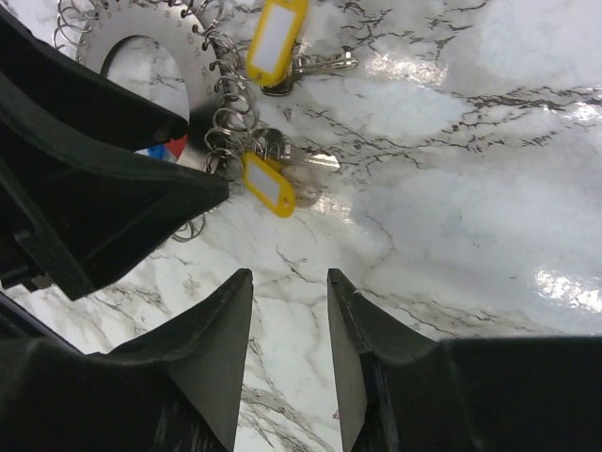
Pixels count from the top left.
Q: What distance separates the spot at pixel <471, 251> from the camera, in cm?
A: 16.9 cm.
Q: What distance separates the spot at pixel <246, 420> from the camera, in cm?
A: 27.2 cm.
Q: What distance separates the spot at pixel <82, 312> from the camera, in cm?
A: 33.9 cm.
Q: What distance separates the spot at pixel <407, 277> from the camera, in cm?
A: 18.6 cm.
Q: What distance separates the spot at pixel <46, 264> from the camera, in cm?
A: 13.1 cm.
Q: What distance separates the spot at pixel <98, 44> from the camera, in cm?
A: 24.1 cm.
